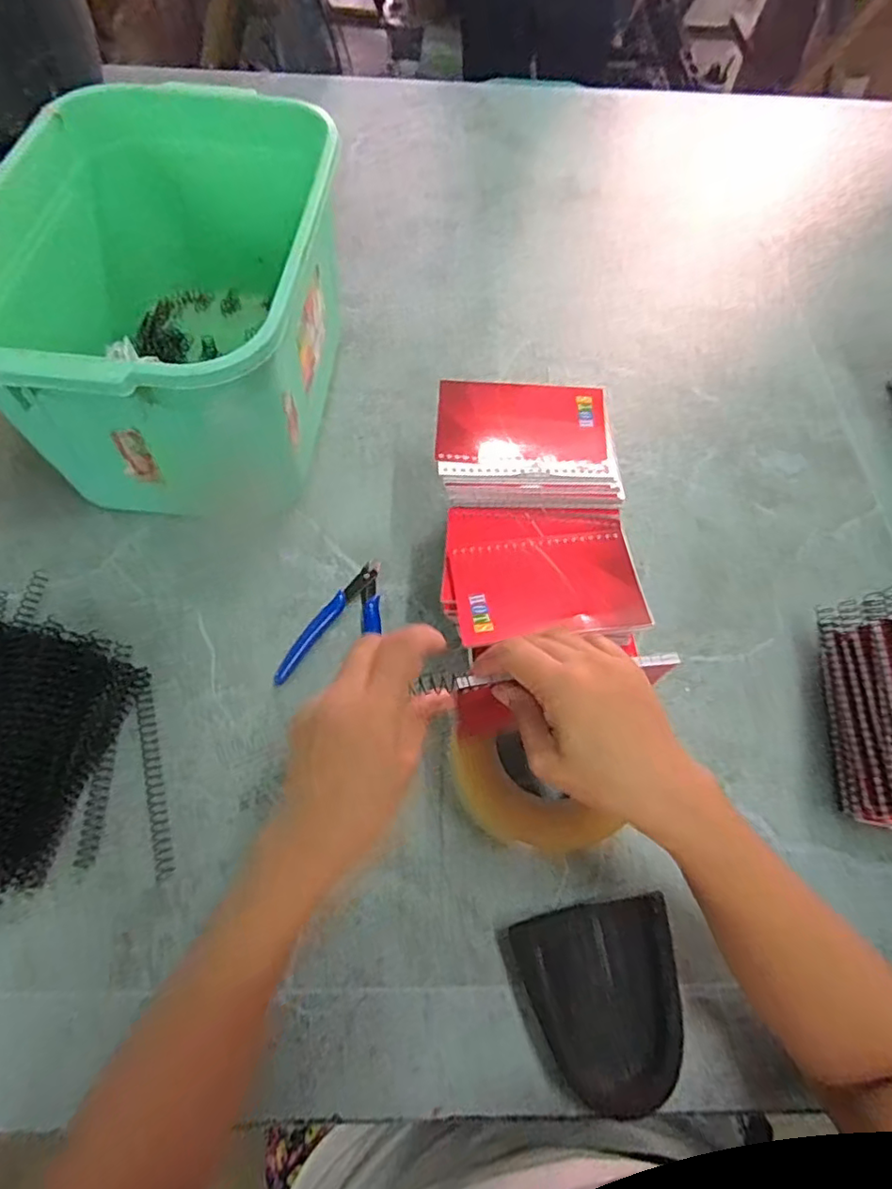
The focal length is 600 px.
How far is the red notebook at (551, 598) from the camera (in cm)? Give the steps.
Edges: (455, 596), (638, 579)
Actual span: about 12.9 cm
Span in the image = sqrt((638 - 455)^2 + (596 - 579)^2) = 184 px
Depth = focal length * actual span / span in the image = 600 * 12.9 / 184 = 42.1 cm
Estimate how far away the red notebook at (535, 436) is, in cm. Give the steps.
Edges: (436, 429), (608, 430)
Actual span: about 13.2 cm
Span in the image = sqrt((608 - 436)^2 + (430 - 429)^2) = 172 px
Depth = focal length * actual span / span in the image = 600 * 13.2 / 172 = 46.0 cm
